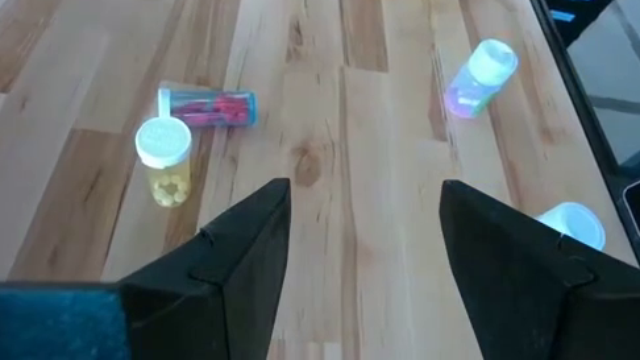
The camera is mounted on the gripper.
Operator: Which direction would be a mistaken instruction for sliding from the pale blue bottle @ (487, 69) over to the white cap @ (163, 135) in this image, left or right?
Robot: right
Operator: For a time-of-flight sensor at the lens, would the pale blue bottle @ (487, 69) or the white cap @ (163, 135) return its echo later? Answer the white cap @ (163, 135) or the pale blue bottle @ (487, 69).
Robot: the pale blue bottle
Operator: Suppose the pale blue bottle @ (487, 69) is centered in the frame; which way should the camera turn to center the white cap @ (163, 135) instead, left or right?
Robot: left
